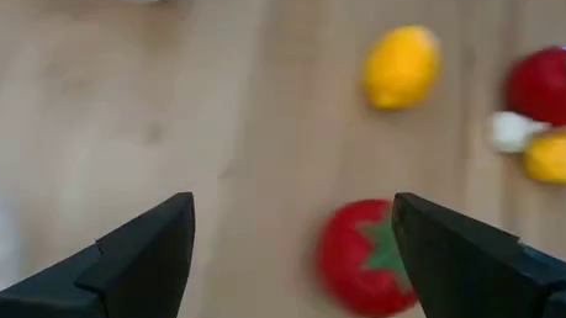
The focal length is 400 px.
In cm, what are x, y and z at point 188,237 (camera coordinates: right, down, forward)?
(-2.3, 1.9, 9.7)

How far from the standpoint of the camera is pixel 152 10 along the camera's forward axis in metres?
0.257

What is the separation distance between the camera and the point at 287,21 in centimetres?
29.8

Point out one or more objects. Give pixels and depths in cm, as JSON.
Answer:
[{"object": "lemon", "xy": [402, 65], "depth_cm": 27.9}, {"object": "tomato", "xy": [363, 255], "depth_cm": 22.0}]

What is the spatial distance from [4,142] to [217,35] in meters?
0.147

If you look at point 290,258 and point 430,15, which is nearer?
point 290,258

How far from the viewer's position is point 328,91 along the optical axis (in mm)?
301

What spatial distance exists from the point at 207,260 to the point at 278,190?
0.213ft

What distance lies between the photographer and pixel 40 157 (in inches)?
8.50

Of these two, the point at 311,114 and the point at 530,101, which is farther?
the point at 530,101

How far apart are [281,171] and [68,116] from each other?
0.138 m

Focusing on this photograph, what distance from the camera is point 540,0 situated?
0.429m

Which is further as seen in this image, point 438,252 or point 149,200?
point 149,200

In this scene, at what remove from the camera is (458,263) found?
0.264ft

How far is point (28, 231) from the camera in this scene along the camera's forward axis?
20.8 centimetres

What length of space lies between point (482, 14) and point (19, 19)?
0.387m

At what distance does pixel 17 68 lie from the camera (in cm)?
21.9

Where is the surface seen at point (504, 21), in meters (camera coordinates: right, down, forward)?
(0.217, -0.135, 0.399)
